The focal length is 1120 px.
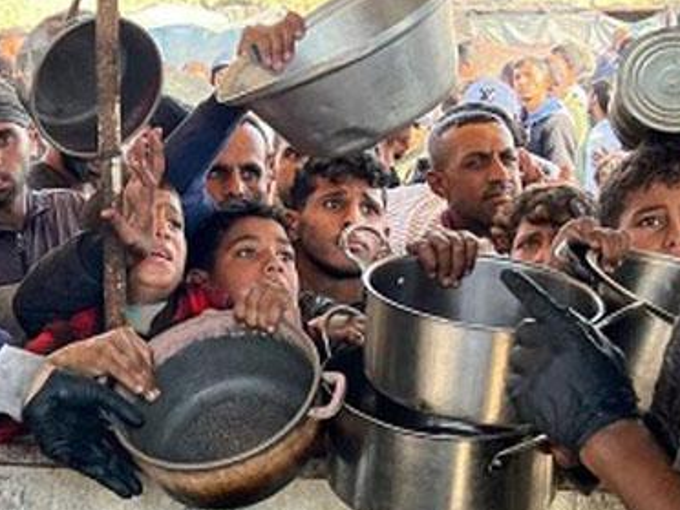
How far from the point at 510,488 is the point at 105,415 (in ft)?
2.47

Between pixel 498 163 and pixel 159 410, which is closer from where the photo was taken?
pixel 159 410

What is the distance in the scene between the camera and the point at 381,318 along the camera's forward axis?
1882 millimetres

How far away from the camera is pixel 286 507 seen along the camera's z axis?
2.55 m

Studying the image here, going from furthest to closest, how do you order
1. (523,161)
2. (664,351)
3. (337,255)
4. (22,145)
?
(523,161) > (22,145) > (337,255) > (664,351)

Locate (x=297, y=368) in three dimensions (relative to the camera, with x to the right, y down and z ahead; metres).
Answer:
(-0.08, 0.22, 2.17)

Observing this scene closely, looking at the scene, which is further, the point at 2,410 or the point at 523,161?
the point at 523,161

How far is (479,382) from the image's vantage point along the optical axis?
1771 millimetres

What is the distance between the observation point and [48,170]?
4.61 metres

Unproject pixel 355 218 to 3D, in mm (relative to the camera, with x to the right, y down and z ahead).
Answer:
(49, -117, 3615)

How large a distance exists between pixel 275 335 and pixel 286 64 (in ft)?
2.59

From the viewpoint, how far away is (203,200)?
3.32m

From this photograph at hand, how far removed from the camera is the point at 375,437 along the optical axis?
196 cm

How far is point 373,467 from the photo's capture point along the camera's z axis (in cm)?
197

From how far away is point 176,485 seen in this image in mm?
1855

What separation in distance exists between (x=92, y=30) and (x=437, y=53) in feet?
3.02

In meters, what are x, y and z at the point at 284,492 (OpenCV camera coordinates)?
(-0.13, 0.54, 2.53)

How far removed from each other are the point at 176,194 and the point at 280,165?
5.55 feet

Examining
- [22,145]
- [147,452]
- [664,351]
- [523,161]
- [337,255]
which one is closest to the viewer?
[664,351]

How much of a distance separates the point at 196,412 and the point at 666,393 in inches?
36.9

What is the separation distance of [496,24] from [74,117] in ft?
37.6

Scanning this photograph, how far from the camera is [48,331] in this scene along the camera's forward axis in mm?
2622

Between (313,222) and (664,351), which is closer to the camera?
(664,351)
